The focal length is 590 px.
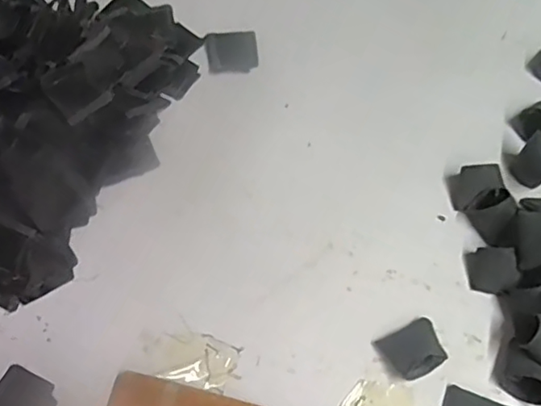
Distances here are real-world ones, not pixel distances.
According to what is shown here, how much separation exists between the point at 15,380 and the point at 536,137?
468mm

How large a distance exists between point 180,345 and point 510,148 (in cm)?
34.1

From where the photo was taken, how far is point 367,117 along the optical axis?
57.3cm

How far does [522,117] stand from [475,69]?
0.075m

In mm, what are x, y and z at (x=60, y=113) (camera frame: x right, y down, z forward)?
(-173, -74, 482)

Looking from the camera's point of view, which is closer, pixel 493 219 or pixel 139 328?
pixel 139 328

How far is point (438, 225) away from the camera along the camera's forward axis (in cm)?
51.4

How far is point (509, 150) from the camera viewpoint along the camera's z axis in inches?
21.87

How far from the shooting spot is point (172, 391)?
0.417 m

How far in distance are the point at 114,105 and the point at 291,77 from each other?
0.179m

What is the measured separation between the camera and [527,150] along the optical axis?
1.751 ft

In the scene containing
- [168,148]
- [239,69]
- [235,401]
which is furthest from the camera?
[239,69]

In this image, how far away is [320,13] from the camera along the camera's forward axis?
25.74 inches

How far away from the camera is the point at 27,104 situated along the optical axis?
477mm

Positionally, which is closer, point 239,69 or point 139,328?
point 139,328

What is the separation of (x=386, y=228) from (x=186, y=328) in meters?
0.188

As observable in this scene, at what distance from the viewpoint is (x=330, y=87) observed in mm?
592

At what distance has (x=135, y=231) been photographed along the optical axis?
48.4 cm

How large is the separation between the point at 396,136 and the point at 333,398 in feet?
0.818

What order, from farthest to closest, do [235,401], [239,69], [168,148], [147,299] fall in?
1. [239,69]
2. [168,148]
3. [147,299]
4. [235,401]

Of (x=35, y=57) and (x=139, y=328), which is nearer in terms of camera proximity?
(x=139, y=328)

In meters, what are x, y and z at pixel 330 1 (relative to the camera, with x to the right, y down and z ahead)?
(0.063, -0.217, 0.665)

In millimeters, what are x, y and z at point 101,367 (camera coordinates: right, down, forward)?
(-128, 124, 433)
